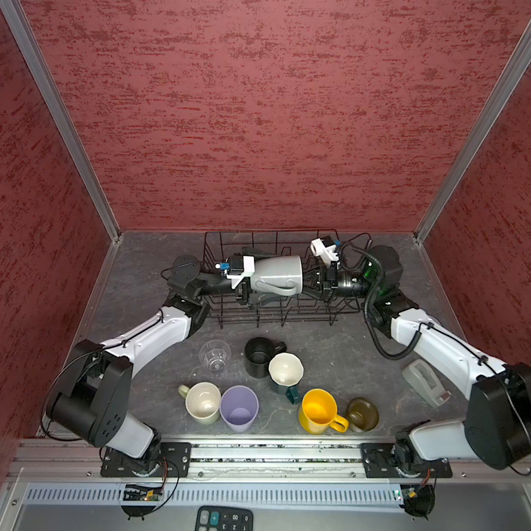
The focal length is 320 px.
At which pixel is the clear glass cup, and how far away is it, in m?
(215, 356), 0.915 m
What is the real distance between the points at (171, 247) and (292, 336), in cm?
55.8
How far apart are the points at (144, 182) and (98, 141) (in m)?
0.19
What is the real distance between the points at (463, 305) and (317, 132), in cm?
72.3
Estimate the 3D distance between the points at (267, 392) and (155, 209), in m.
0.76
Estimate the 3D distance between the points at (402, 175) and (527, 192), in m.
0.35
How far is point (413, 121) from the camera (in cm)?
93.5
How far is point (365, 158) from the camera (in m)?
1.03
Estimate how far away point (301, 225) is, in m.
1.26
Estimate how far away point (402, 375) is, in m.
0.89
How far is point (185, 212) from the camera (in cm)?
118.8
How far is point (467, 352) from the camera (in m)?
0.49
